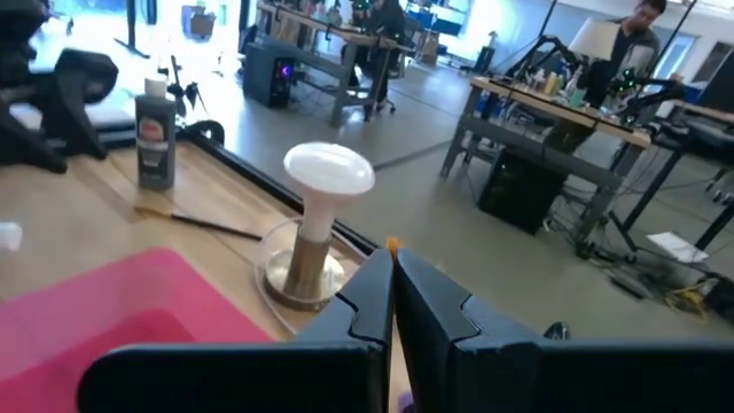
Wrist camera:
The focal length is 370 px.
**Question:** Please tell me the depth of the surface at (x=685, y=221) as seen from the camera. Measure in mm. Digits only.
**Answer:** 3341

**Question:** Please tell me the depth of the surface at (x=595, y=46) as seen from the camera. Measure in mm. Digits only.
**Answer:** 2324

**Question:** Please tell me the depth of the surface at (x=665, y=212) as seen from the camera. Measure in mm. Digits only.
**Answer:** 3433

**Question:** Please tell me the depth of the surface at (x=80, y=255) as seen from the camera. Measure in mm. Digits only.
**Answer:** 411

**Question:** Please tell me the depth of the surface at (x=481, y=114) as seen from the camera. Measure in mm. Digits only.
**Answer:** 3413

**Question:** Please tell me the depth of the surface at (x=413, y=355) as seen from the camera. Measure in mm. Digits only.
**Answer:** 83

